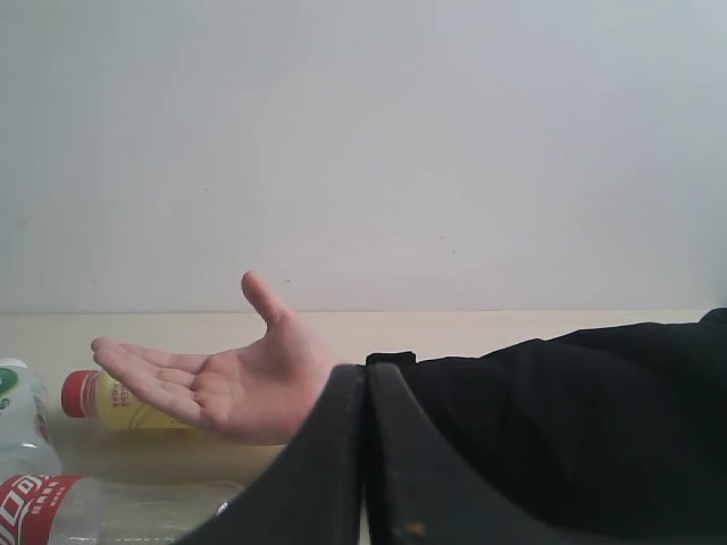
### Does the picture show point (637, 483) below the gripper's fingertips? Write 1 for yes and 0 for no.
1

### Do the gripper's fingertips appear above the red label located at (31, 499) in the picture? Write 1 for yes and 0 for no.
1

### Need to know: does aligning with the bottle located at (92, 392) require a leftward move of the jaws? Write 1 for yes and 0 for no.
1

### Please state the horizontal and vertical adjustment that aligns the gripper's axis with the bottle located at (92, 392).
Left 22.5 cm, down 20.9 cm

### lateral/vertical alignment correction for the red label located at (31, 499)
Left 19.9 cm, down 19.0 cm

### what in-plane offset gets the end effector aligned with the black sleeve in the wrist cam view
Right 11.0 cm, down 9.6 cm

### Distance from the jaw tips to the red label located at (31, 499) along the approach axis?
17.1 cm

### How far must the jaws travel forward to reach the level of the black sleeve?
11.5 cm

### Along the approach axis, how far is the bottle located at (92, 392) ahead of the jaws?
31.0 cm

